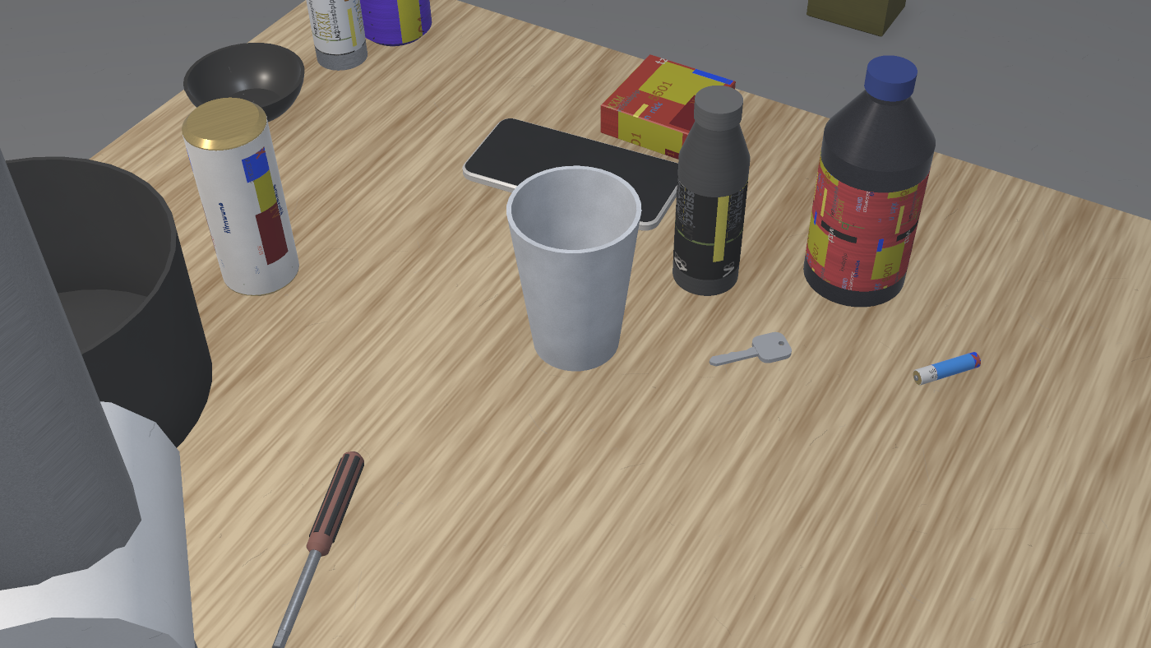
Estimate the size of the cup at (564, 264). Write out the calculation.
True size ≈ 12.9 cm
Endpoints: (548, 363), (581, 166)
Size in the image = √((581 - 548)² + (363 - 166)²) = 200 px
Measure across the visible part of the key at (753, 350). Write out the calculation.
True size ≈ 5.4 cm
Endpoints: (709, 361), (788, 343)
Size in the image = √((788 - 709)² + (361 - 343)²) = 81 px
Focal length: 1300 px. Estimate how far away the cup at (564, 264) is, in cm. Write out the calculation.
Distance = focal length × true size / size in the image = 1300 × 12.9 / 200 = 83.8 cm
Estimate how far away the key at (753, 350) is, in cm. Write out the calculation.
Distance = focal length × true size / size in the image = 1300 × 5.4 / 81 = 86.7 cm
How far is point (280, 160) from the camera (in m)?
1.005
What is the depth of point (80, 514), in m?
0.441
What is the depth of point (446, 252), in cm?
92.8
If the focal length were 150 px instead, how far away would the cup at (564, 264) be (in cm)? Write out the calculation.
Distance = focal length × true size / size in the image = 150 × 12.9 / 200 = 9.7 cm
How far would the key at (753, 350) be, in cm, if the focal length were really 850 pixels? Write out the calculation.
Distance = focal length × true size / size in the image = 850 × 5.4 / 81 = 56.7 cm
